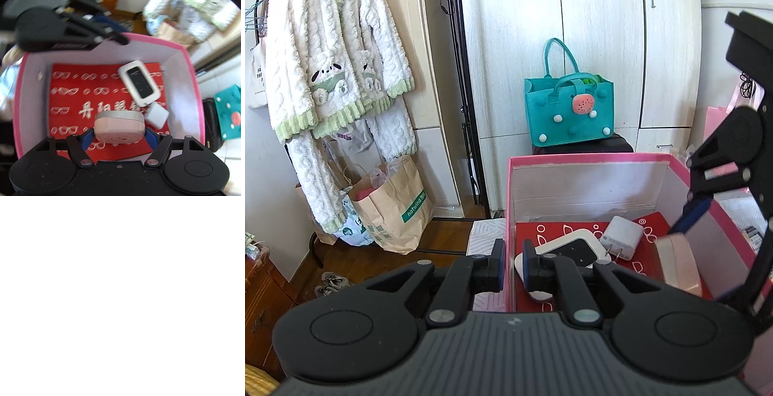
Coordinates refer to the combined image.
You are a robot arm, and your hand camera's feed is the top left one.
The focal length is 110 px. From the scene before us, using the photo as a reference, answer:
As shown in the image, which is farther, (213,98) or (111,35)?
(213,98)

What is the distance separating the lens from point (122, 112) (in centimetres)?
12.3

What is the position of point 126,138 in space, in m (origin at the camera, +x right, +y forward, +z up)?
(0.009, 0.127, -0.039)

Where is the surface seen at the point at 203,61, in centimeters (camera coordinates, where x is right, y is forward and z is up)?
(80.7, 79.0, 40.7)

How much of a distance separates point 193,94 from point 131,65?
142mm

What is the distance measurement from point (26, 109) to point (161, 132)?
0.26 metres

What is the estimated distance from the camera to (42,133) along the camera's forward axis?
17.5 centimetres

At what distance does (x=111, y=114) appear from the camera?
0.12 meters

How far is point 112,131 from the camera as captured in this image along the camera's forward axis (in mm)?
114

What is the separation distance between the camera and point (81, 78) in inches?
8.68

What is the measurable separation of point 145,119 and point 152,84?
77mm

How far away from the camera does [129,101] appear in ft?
0.76

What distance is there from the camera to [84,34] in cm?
8.9

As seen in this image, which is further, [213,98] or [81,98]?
[213,98]

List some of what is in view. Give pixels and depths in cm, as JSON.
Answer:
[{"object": "smooth rounded case", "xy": [119, 128], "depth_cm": 11.5}]

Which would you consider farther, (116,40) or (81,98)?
(81,98)

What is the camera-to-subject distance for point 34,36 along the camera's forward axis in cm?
5.5

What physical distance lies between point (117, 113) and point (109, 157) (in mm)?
112
